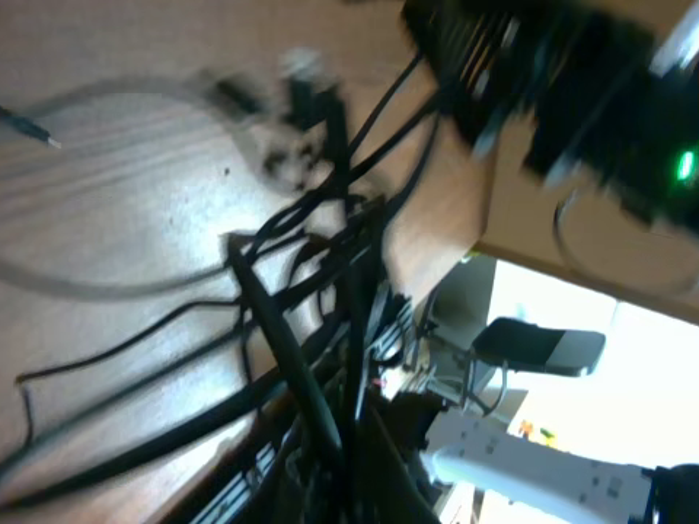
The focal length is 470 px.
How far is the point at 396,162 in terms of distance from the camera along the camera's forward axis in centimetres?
58.9

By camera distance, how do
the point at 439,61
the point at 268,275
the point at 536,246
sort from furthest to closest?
the point at 536,246 → the point at 268,275 → the point at 439,61

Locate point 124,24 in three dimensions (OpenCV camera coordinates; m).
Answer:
(-0.133, -0.140, 0.276)

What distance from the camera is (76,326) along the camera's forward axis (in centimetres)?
30.8

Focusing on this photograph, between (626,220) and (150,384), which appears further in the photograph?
(626,220)

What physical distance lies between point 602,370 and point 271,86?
289.2 cm

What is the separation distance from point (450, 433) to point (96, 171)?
1.298ft

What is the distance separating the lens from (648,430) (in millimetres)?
2685

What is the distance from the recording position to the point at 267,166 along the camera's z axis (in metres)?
0.407

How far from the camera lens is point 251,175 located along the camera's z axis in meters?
0.394

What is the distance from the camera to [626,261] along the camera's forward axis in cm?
83.4

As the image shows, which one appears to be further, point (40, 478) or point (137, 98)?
point (40, 478)

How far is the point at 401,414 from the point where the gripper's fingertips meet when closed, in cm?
45.3

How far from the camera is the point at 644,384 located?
8.534 ft

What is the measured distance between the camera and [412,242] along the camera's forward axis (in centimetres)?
69.6

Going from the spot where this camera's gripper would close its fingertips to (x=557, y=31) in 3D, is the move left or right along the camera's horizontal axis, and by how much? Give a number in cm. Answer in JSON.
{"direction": "right", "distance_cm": 8.3}

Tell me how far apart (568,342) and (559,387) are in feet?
1.335

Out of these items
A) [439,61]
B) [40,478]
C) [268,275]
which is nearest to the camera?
[439,61]

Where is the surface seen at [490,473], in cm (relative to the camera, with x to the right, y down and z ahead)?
(13.1, 19.7, 43.7)

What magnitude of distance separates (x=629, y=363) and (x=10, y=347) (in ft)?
9.709

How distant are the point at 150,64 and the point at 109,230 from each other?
109 millimetres

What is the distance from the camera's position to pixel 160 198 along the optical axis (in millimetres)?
331

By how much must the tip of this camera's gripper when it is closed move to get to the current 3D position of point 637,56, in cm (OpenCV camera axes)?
(11.5, -11.6, 9.1)

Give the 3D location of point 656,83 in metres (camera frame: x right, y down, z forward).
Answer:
(0.127, -0.074, 0.194)

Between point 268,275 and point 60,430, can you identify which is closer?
point 60,430

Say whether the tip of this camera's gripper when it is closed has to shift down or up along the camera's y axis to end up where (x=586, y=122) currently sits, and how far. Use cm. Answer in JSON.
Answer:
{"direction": "up", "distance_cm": 9.1}

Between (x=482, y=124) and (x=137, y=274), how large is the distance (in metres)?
0.254
